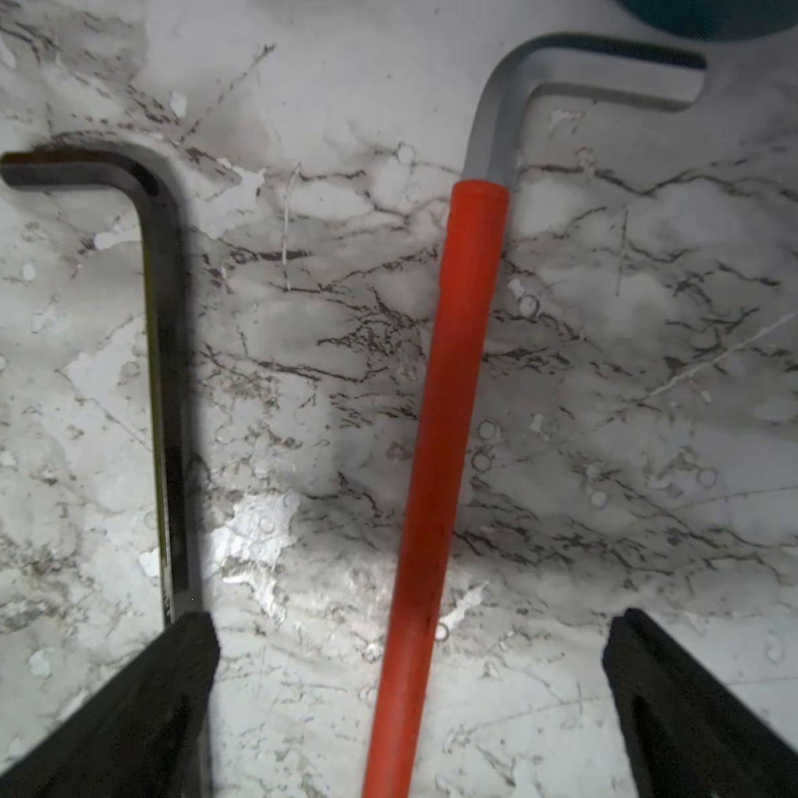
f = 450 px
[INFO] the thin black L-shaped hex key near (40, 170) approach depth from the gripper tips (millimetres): 58
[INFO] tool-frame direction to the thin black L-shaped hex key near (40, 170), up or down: up
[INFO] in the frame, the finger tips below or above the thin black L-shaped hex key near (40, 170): below
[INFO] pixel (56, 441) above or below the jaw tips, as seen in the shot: above
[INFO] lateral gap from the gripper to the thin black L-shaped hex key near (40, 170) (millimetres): 93 left
